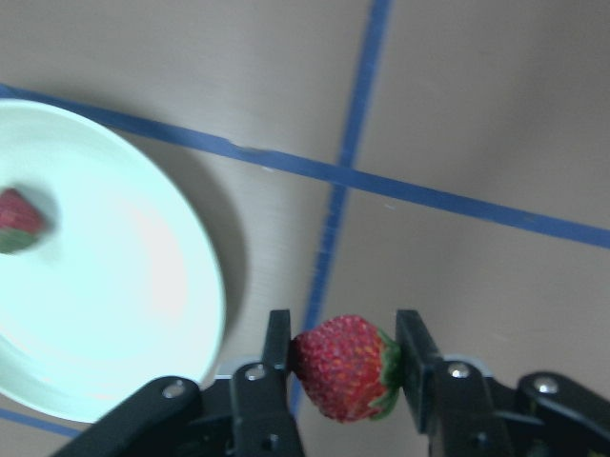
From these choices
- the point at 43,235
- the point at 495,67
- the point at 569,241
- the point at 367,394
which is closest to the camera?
the point at 367,394

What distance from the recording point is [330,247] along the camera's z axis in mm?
254

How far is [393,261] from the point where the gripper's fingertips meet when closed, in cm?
10.1

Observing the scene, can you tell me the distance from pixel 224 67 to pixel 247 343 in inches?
6.49

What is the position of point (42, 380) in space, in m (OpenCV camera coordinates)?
(-0.177, 0.100, 0.291)

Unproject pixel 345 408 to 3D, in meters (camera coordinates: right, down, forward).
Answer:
(0.010, 0.054, 0.133)

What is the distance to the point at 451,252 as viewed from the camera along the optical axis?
0.247 metres

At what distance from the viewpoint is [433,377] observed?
113 millimetres

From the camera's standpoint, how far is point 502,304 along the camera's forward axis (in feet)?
0.830

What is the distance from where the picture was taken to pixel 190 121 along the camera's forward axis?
0.782 ft

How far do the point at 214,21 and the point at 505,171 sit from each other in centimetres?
16.5

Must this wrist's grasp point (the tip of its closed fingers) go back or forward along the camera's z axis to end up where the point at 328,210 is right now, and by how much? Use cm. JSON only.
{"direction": "forward", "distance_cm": 8.8}

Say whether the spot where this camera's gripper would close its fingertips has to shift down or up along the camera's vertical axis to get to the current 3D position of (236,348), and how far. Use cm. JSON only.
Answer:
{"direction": "down", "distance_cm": 3.9}

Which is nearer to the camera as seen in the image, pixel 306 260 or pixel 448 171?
pixel 448 171

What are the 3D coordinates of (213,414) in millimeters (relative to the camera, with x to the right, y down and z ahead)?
(-23, 43, 103)

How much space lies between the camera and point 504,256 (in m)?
0.244

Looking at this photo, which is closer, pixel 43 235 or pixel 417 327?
pixel 417 327

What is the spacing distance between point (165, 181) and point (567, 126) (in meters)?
0.201

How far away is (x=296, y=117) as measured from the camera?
23.2 cm

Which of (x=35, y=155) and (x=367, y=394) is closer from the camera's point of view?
(x=367, y=394)

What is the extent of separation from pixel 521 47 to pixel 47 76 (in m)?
0.243

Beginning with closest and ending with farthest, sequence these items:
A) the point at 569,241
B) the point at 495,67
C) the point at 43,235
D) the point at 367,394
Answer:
the point at 367,394
the point at 495,67
the point at 569,241
the point at 43,235

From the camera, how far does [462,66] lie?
214 mm

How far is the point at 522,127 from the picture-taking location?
22.1cm

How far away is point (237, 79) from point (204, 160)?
47mm

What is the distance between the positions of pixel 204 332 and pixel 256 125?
0.401ft

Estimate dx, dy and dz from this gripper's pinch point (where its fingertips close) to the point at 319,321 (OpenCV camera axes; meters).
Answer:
(-0.007, 0.019, 0.112)
